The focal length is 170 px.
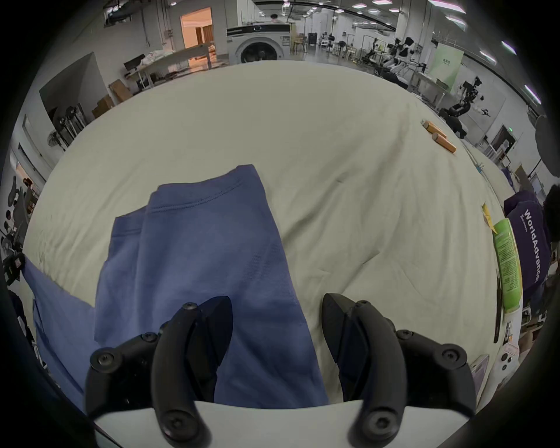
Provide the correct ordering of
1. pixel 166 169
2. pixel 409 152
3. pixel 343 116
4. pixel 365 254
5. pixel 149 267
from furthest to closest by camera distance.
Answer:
pixel 343 116, pixel 409 152, pixel 166 169, pixel 365 254, pixel 149 267

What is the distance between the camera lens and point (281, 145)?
0.550ft

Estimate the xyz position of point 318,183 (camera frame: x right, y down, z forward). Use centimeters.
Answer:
(3.4, -3.6, 14.3)

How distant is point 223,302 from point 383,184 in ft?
0.562

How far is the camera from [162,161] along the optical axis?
0.163 metres

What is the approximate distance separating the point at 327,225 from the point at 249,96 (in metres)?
0.256

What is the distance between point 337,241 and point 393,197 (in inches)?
3.19

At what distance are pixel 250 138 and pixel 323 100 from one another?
0.525 ft

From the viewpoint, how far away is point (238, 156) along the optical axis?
0.526 feet

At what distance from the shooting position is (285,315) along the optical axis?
0.083m

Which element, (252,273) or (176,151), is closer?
(252,273)

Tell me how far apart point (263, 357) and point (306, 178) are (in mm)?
142

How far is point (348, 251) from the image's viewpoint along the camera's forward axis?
0.121 meters

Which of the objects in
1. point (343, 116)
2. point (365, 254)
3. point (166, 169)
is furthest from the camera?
point (343, 116)

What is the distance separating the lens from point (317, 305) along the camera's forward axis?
89mm

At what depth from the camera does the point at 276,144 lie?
0.552ft

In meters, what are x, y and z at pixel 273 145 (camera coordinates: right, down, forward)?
(-0.008, -0.087, 0.168)

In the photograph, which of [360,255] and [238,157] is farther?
[238,157]

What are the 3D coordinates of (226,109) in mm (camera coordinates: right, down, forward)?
(-84, -178, 208)

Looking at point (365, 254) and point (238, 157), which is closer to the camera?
point (365, 254)

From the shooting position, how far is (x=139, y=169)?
16.0 centimetres

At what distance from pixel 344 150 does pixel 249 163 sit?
107 millimetres

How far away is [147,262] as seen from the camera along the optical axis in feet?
0.282
